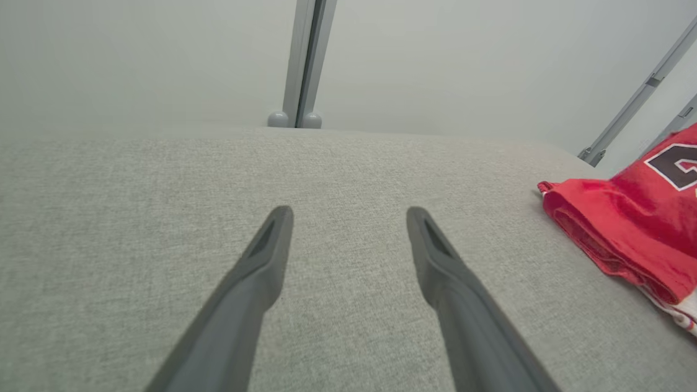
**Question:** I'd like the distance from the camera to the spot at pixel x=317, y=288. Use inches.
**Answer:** 6.5

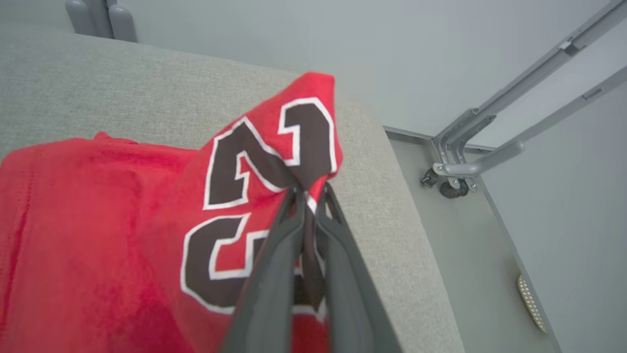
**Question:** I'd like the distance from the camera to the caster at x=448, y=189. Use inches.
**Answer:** 31.4

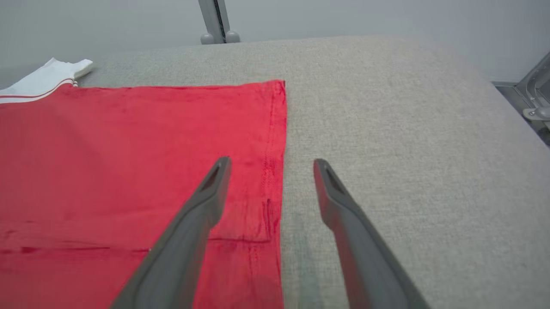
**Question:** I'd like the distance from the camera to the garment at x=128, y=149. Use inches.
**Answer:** 7.9

